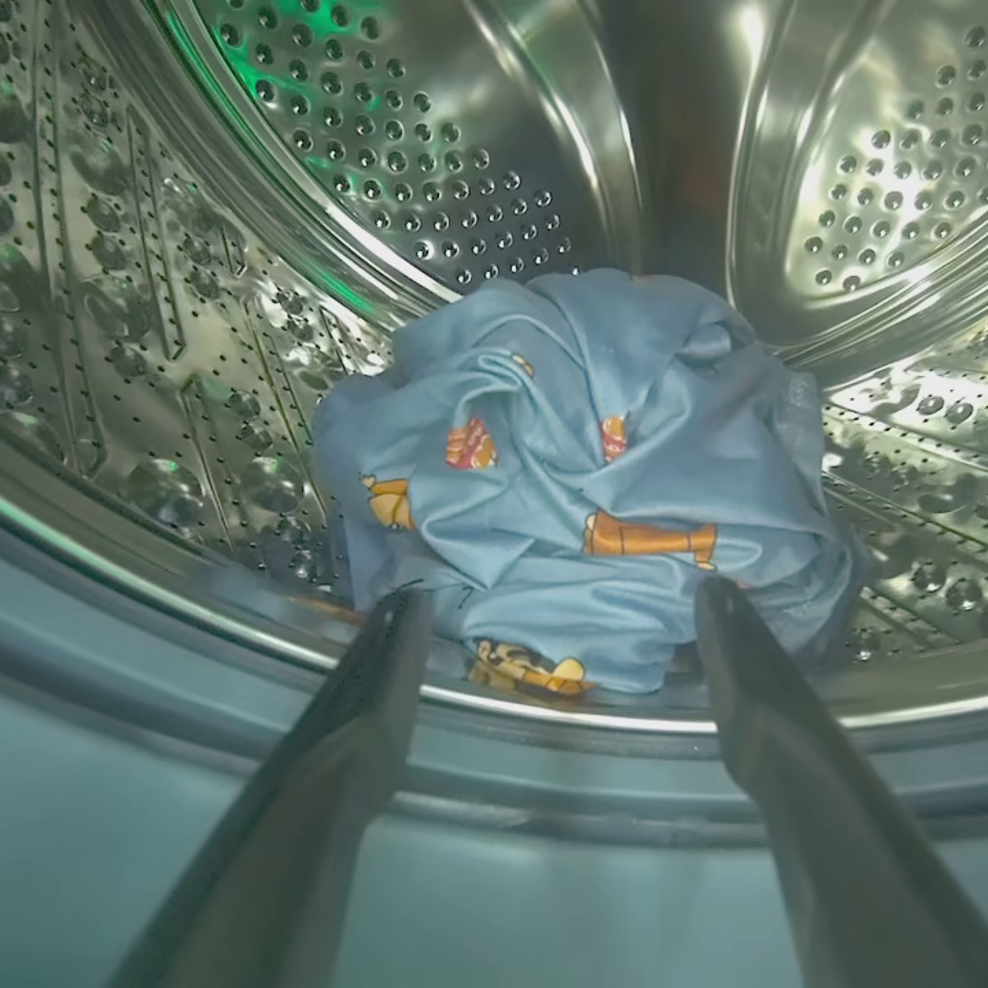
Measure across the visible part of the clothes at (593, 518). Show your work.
True size ≈ 12.0 cm
Edges: (538, 277), (634, 696)
Size in the image = √((634 - 538)² + (696 - 277)²) = 430 px
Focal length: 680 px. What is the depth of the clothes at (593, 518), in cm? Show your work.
Depth = focal length × true size / size in the image = 680 × 12.0 / 430 = 19.0 cm
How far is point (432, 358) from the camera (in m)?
0.18
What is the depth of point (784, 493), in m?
0.20
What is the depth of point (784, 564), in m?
0.20
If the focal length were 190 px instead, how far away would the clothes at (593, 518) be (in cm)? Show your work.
Depth = focal length × true size / size in the image = 190 × 12.0 / 430 = 5.3 cm
